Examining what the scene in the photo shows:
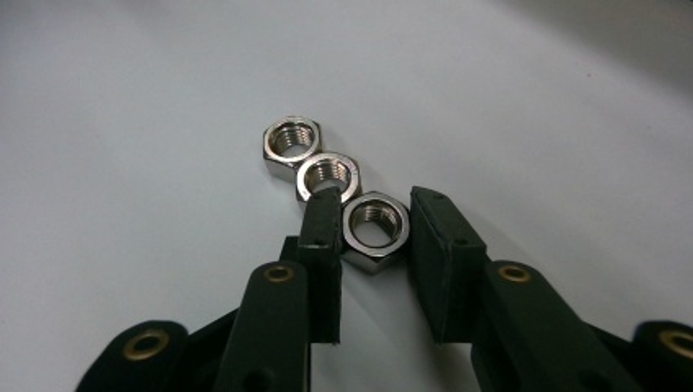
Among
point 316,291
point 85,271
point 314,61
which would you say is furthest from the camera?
point 314,61

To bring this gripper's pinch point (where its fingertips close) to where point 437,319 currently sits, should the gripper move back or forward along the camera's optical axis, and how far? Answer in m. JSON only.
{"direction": "back", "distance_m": 0.036}

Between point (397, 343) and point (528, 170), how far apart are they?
7.1 cm

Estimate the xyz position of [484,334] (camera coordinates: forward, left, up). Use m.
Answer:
(0.069, -0.027, -0.027)

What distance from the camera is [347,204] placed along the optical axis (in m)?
0.094

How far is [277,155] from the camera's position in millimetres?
117

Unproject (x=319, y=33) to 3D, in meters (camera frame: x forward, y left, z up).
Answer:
(0.163, 0.012, 0.075)

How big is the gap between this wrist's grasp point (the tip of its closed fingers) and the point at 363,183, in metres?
0.013

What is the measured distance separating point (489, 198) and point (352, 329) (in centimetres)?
6.0

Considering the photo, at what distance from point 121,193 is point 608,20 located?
0.687ft

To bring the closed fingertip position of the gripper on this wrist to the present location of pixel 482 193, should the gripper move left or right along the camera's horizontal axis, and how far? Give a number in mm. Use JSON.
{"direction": "right", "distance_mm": 36}

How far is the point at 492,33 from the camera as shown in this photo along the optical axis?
15.3 centimetres

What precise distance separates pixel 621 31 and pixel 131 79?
21.3 cm

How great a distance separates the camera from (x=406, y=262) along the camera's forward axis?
0.305 ft

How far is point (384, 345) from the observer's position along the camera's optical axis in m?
0.097

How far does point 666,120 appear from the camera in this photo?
0.406ft

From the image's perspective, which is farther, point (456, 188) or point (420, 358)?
point (456, 188)

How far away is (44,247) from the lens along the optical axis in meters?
0.121

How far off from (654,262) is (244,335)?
0.374ft

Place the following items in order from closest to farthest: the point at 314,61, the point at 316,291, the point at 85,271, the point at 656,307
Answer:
the point at 316,291
the point at 656,307
the point at 85,271
the point at 314,61

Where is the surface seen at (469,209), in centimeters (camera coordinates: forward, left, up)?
(11.4, -4.0, -0.5)

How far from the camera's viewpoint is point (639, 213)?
4.25 inches

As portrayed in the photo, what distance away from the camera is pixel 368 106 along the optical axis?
0.456 ft

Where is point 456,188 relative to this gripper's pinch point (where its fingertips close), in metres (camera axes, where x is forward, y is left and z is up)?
(0.006, -0.028, 0.009)

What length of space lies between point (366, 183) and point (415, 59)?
65 mm

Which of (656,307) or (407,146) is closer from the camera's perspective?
(656,307)

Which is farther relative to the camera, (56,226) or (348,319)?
(56,226)
